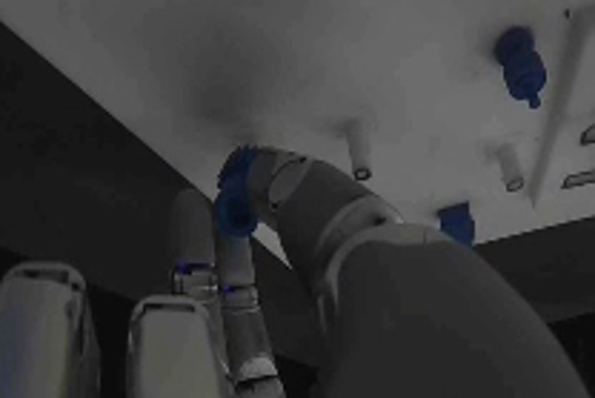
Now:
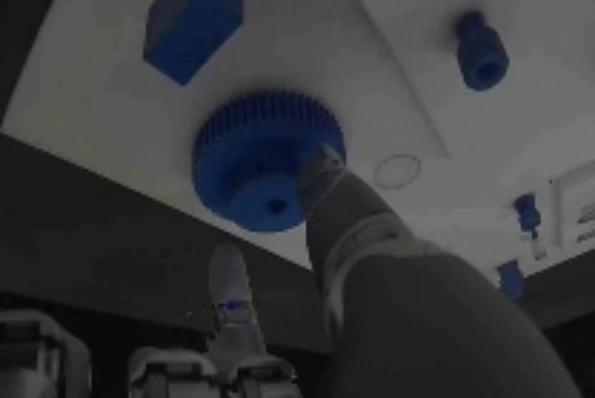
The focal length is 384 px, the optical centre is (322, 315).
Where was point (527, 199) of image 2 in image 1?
[526, 40]
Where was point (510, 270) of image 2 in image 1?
[457, 219]
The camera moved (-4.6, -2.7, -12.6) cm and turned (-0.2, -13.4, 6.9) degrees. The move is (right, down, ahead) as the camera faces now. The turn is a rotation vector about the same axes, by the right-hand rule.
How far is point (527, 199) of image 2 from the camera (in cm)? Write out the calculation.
Match in image 1: (526, 40)
Lens distortion: too large to triangulate
Depth by eye ≈ 21.3 cm
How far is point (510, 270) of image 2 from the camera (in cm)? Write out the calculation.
Match in image 1: (457, 219)
Lens distortion: too large to triangulate
Depth by eye ≈ 30.8 cm
